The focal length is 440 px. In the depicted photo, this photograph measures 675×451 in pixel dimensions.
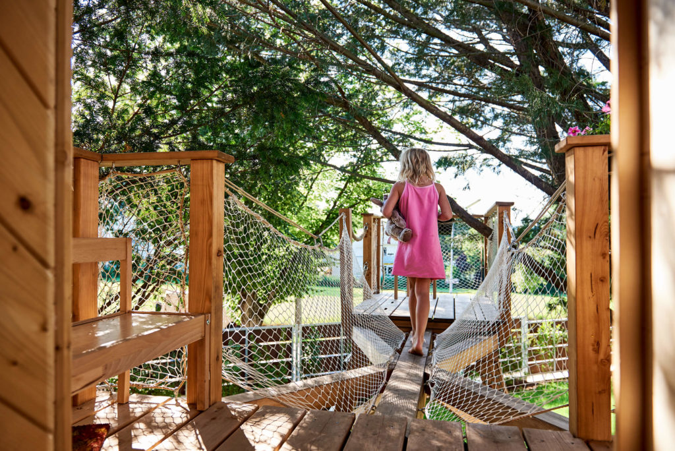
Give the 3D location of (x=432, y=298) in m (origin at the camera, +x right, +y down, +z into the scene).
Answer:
(1.05, 0.81, 4.89)

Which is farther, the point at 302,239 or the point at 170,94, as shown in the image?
the point at 302,239

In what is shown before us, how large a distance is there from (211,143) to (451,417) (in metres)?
4.67

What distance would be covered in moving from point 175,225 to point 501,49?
3.65 metres

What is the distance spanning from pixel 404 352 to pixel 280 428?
151cm

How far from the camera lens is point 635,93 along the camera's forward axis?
542mm

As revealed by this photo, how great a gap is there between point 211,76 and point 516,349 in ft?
13.3

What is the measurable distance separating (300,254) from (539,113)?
2.16m

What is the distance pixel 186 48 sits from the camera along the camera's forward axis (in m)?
3.56

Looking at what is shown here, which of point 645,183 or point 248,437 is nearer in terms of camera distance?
point 645,183

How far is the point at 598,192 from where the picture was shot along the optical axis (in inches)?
48.3

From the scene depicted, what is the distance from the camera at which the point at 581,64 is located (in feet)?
12.1

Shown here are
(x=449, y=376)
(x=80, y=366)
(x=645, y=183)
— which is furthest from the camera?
(x=449, y=376)

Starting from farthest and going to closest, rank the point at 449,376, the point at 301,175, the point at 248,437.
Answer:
the point at 301,175
the point at 449,376
the point at 248,437

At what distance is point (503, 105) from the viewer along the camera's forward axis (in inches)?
167

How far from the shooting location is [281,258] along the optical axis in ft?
14.1

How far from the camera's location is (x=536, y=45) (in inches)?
142

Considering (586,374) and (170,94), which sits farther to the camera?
(170,94)

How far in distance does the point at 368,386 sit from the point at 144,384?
3.64ft

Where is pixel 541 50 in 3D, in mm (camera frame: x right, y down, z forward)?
(1681, -1442, 3629)

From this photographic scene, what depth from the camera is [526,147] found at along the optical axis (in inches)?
178

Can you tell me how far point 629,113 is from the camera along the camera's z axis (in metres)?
0.55
